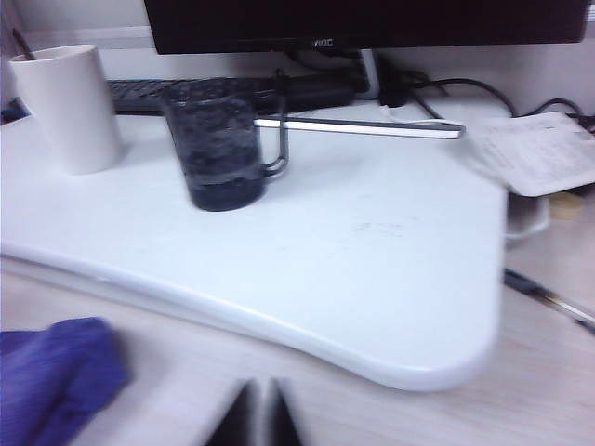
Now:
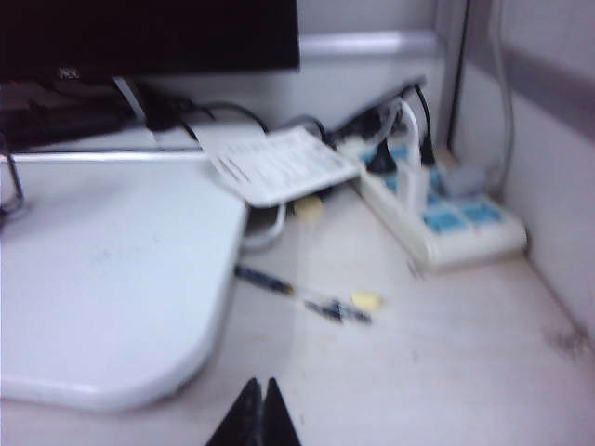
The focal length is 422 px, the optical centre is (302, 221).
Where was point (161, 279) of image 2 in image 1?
[428, 261]
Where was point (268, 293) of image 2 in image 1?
[523, 297]
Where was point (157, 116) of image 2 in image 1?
[391, 90]
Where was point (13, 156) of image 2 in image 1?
[263, 120]
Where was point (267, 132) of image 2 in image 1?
[515, 114]
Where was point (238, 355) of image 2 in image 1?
[497, 359]
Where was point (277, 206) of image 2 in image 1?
[537, 198]
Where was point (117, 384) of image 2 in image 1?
[407, 363]
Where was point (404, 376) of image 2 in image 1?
out of view
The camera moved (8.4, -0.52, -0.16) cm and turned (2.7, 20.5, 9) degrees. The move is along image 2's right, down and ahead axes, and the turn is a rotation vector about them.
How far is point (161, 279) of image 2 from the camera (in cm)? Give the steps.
In image 1: (428, 261)
Lens distortion: small
Corrected for the turn = (428, 261) rotated by (-2.7, -20.5, -9) degrees = (280, 271)
Parallax in x = 280 - 161 = 119 px
Pixels from centre = 280 - 302 = -22 px
Depth = (focal length * move right - pixels from centre * move ahead) / parallax = (422 * 8.4 - (-22) * (-0.16)) / 119 = (3544.8 - 3.52) / 119 = 3541.28 / 119 = 29.8 cm
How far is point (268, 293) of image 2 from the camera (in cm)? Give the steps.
In image 1: (523, 297)
Lens distortion: small
Corrected for the turn = (523, 297) rotated by (-2.7, -20.5, -9) degrees = (366, 287)
Parallax in x = 366 - 268 = 98 px
Pixels from centre = 366 - 302 = 64 px
Depth = (focal length * move right - pixels from centre * move ahead) / parallax = (422 * 8.4 - 64 * (-0.16)) / 98 = (3544.8 - (-10.24)) / 98 = 3555.04 / 98 = 36.3 cm
